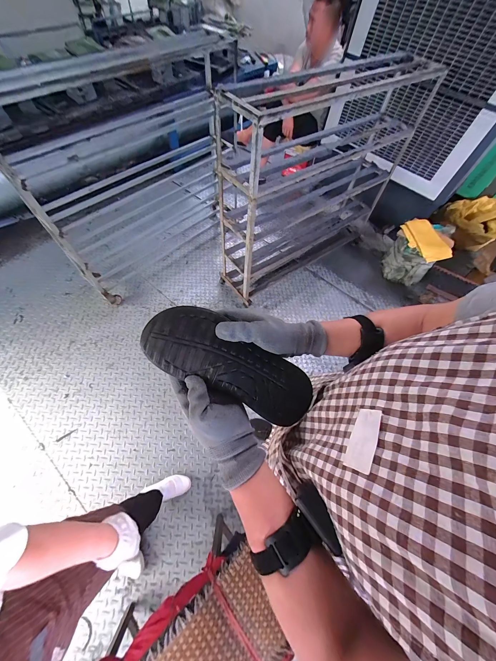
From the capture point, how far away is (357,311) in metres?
1.77

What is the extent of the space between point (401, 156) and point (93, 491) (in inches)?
115.29

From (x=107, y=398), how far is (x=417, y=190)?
267.1 cm

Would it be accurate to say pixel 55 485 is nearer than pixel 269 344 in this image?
No

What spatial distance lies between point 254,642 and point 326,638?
63.4cm

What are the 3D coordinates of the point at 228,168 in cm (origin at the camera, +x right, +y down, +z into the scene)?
(-8.8, -73.2, 108.5)

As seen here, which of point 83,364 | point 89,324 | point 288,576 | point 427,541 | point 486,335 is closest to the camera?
point 427,541

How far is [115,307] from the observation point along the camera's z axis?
168.4cm

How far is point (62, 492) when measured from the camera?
1130mm

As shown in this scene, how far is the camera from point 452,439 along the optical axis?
173mm

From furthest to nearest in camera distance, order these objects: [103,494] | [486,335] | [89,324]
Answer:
[89,324]
[103,494]
[486,335]

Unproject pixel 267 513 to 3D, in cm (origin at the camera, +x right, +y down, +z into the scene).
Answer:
(2.3, 21.5, 28.2)

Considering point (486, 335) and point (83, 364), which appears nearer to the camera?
point (486, 335)

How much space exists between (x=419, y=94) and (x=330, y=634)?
2.53m

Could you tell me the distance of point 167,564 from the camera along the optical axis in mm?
1034

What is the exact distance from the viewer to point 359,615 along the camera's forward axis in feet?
0.74

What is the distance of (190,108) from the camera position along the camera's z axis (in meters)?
1.67

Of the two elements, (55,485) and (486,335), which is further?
(55,485)

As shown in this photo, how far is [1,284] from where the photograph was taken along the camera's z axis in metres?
1.79

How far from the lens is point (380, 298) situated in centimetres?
187.6

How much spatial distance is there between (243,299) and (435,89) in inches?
68.79

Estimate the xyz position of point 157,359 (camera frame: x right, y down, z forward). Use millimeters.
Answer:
(-132, 43, 349)

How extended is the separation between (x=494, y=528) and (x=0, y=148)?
259.9cm
